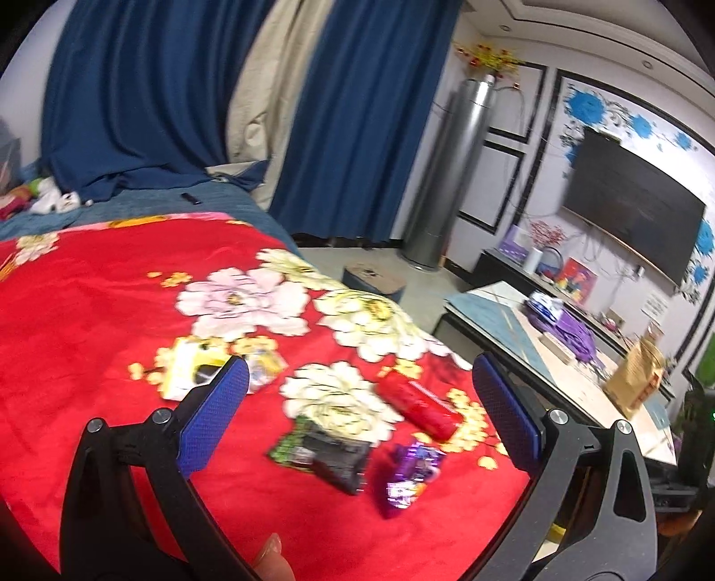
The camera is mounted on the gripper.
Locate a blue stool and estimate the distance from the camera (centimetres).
<373, 281>, 133.1 centimeters

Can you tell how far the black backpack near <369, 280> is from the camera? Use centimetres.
No black backpack in view.

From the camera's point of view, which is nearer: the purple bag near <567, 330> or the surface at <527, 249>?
The purple bag near <567, 330>.

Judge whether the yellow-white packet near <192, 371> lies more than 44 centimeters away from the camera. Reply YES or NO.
NO.

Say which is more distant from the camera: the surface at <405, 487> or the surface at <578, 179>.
The surface at <578, 179>.

